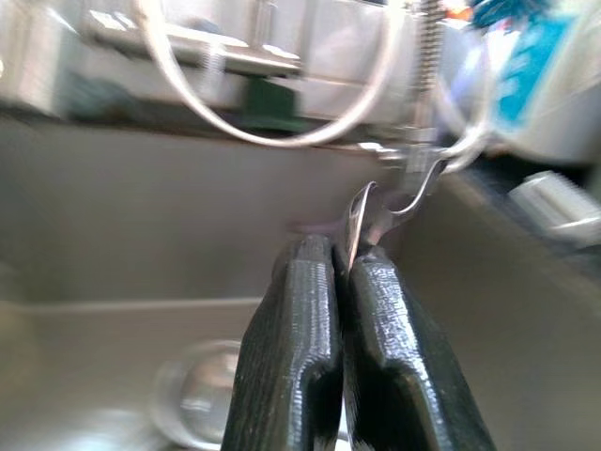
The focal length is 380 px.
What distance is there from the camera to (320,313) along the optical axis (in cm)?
6.3

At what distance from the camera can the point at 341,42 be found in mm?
390

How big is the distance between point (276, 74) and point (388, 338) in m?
0.339

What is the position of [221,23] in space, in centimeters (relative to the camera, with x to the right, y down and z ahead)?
(-7.6, -19.5, 34.6)

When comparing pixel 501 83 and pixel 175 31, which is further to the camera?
pixel 501 83

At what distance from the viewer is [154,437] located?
0.321m

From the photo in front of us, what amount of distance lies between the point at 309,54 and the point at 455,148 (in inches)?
7.13

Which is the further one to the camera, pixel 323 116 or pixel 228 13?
pixel 323 116

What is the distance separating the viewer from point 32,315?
0.392 m

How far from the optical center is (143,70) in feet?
1.106

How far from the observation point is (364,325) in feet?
0.208

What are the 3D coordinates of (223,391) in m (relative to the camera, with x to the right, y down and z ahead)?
(-0.076, 0.157, 0.359)

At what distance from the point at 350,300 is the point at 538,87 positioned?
0.377m

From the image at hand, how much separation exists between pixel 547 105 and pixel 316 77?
0.229 meters

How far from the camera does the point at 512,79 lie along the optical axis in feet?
1.245

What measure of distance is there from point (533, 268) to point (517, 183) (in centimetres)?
11.6

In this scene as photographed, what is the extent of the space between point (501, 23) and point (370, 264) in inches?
11.28

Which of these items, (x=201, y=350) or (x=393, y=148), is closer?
(x=393, y=148)

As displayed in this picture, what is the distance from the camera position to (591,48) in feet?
1.023

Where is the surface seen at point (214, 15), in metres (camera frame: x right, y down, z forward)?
(-0.082, -0.201, 0.345)

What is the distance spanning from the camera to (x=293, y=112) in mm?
392
